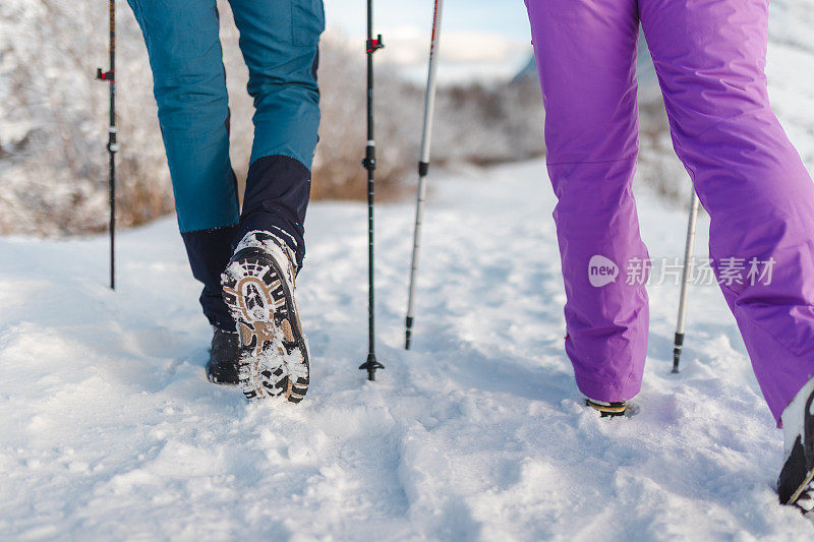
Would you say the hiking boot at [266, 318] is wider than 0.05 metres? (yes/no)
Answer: yes
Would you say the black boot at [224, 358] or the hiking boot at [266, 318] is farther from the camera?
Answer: black boot
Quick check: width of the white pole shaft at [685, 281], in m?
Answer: 0.02
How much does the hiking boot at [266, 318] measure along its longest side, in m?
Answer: 0.29
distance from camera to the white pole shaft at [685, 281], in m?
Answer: 1.69
